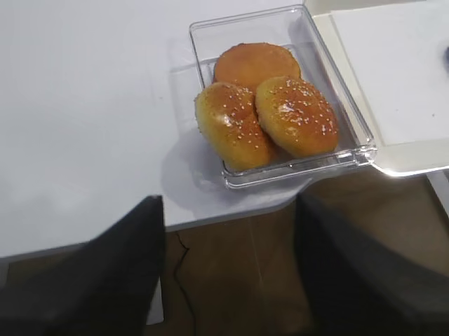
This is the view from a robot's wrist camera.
How far away from the viewer does point (368, 203) sit? (in centimeters)
=> 118.8 cm
Is point (126, 238) farther from the camera than the smooth bun at (256, 63), or is it the other way around?
=> The smooth bun at (256, 63)
Compute the depth of point (217, 31) in camera coordinates. (in centimeters)
=> 44.5 cm
camera to point (373, 289) distance pls
(in centimeters)
=> 6.2 cm
Depth-wise, which is further back, point (224, 272) or point (81, 252)?
=> Point (224, 272)
Estimate the camera's range to point (325, 278). (in centimeters)
=> 9.0 cm
How distant is point (224, 272) from the smooth bun at (256, 63)? (in centimeters)
=> 86.4 cm
